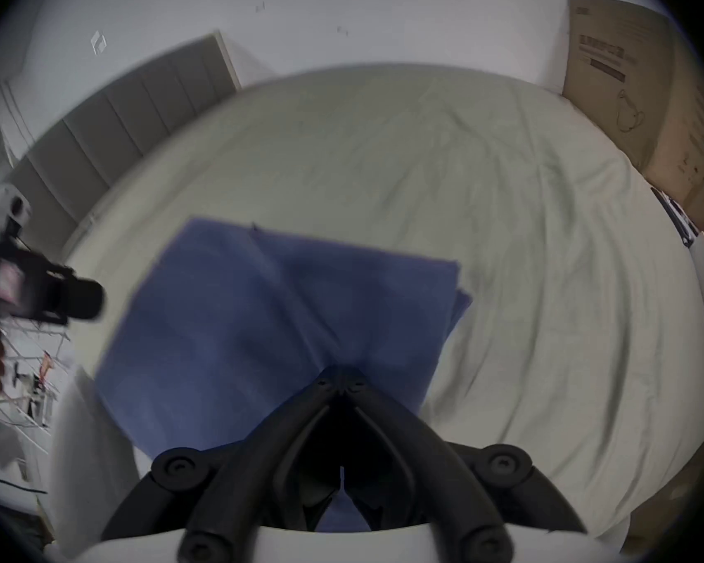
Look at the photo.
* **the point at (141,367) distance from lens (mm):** 137
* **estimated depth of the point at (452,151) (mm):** 233
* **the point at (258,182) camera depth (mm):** 246
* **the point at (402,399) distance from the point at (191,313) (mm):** 169
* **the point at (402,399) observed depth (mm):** 120
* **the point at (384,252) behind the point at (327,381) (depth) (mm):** 77
